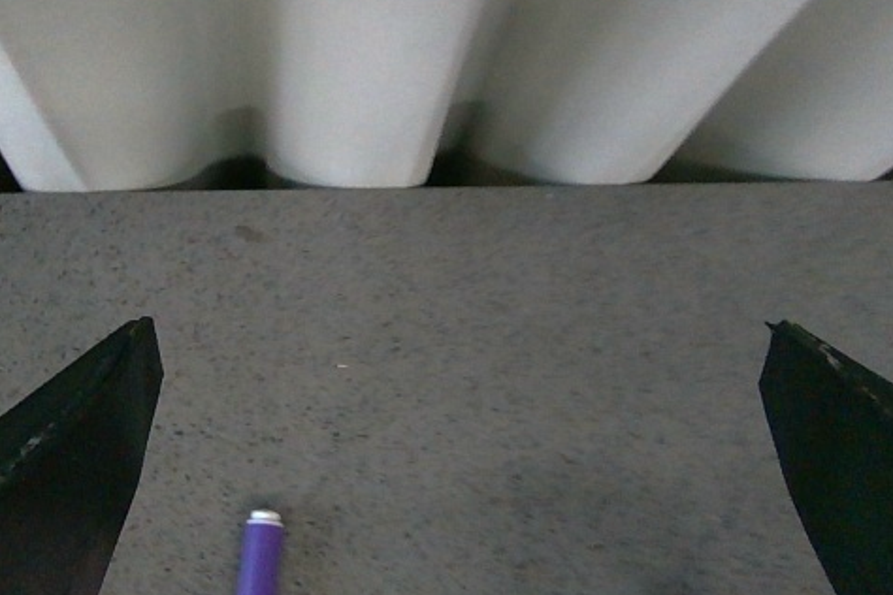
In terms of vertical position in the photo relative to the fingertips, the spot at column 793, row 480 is further down.
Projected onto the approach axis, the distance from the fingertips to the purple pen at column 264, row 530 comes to 13 centimetres.
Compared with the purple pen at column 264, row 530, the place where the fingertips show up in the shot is higher.
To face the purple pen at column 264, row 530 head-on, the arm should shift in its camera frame down.
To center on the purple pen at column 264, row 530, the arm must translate left.
